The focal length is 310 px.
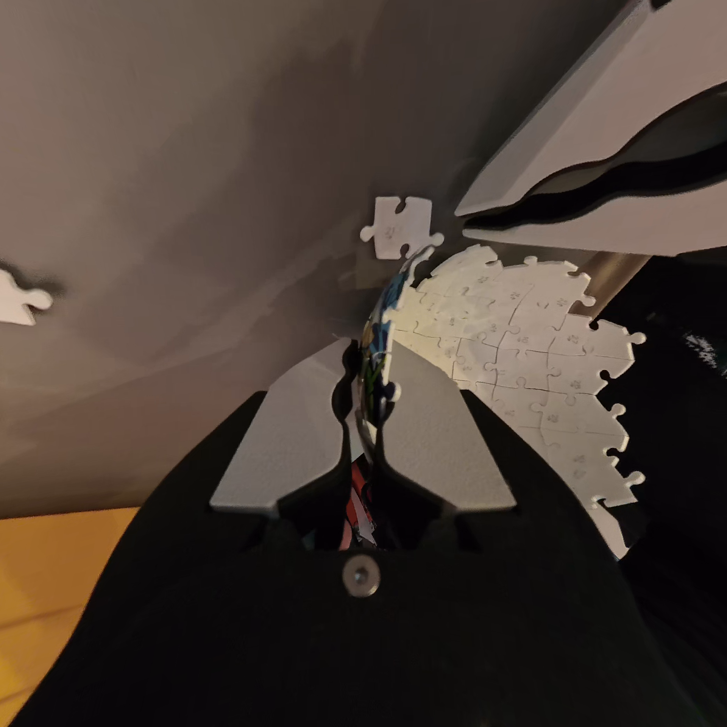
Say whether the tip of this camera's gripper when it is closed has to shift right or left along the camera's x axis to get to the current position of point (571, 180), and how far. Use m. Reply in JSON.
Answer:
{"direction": "right", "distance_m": 0.096}

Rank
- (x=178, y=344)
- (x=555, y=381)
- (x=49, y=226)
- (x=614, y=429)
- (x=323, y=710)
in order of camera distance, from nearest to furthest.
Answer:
(x=323, y=710)
(x=49, y=226)
(x=178, y=344)
(x=614, y=429)
(x=555, y=381)

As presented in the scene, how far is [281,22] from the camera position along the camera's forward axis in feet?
0.241

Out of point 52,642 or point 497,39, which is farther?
point 52,642

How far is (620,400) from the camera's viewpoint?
0.892ft

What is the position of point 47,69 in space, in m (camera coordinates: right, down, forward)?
(-0.066, -0.062, 0.064)

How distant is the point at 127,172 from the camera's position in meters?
0.081

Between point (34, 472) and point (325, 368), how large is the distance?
0.154 meters

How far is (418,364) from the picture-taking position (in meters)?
0.106

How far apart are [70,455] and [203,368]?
78 mm

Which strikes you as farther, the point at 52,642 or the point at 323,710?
the point at 52,642

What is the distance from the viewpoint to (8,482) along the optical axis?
0.140 metres

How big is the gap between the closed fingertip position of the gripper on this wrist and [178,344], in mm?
79

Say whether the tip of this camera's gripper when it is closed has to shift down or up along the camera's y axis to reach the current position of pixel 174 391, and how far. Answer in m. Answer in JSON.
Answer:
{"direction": "down", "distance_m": 0.023}

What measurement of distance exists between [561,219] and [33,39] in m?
0.132

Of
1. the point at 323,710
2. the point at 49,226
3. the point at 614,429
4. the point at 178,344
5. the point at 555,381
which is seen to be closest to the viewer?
the point at 323,710

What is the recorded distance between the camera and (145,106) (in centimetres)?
7.4

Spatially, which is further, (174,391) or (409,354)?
(174,391)

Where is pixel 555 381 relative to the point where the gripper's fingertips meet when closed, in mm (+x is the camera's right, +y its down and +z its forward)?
(106, 20, 26)

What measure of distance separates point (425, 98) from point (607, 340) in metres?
0.138

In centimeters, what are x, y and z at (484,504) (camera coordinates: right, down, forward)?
(2.5, 2.9, 6.3)

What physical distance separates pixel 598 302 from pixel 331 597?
1.070 ft

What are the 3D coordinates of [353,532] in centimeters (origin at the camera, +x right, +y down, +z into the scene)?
(-1.3, 20.5, 37.1)

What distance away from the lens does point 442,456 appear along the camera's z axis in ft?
0.240

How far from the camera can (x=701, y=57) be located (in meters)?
0.058

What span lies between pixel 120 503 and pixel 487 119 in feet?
0.919

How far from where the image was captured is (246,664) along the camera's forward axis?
40 millimetres
